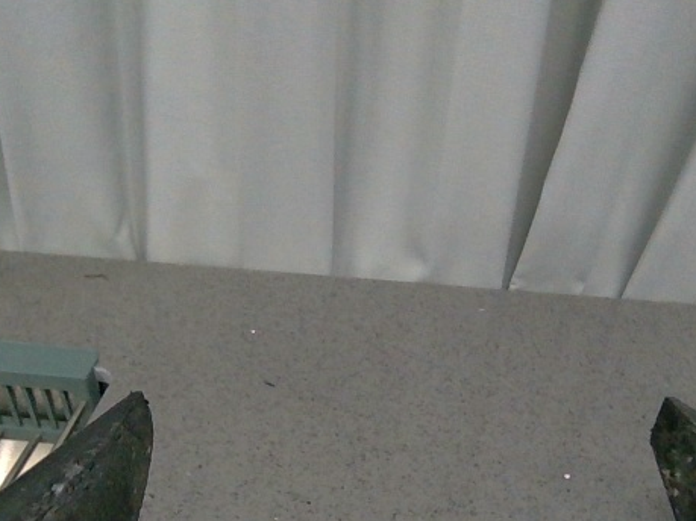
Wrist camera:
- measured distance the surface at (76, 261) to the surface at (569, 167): 0.52 m
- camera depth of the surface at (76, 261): 0.66 m
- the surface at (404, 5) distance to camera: 0.54 m
